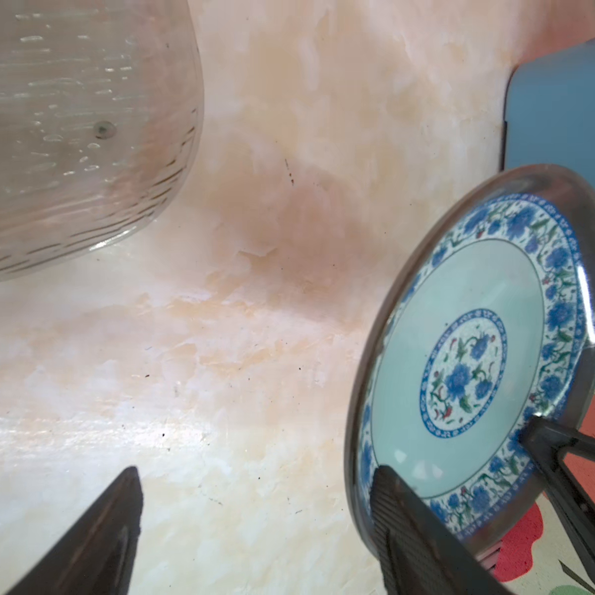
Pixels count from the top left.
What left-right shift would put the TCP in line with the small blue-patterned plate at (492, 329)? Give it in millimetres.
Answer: right 103
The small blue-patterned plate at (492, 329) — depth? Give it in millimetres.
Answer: 145
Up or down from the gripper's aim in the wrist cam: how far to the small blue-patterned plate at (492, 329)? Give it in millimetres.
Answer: up 9
